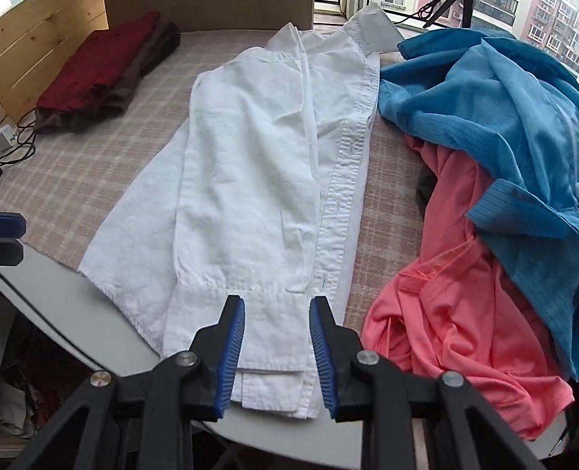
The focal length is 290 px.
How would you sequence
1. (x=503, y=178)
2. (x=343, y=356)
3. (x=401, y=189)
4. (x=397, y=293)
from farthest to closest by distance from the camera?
(x=401, y=189) > (x=397, y=293) > (x=503, y=178) > (x=343, y=356)

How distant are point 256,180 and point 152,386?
0.21 meters

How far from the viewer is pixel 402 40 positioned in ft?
1.21

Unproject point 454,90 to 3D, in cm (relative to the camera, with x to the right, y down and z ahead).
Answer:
(15.8, -13.4, 21.5)

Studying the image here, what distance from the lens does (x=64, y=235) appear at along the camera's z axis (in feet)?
0.84

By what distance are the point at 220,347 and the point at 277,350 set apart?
127mm

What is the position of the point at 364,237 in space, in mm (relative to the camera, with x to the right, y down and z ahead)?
(66, 3, 250)

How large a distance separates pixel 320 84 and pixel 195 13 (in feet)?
1.22

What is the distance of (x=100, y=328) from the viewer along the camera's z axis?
21.1 cm

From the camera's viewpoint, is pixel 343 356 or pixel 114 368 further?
pixel 114 368

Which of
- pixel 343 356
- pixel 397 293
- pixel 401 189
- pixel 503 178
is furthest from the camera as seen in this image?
pixel 401 189

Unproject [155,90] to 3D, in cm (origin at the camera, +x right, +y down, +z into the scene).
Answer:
(-20.8, -22.7, 37.6)

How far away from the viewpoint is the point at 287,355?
0.20 meters

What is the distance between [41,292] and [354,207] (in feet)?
1.13

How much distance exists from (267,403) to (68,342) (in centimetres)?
19.9

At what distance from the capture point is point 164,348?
19.5cm

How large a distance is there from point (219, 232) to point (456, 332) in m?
0.20

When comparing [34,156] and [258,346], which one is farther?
[34,156]

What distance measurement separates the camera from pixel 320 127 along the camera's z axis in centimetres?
29.4

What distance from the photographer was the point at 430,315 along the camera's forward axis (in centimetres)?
18.6

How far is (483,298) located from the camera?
0.551ft

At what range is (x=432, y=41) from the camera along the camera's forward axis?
0.30 m
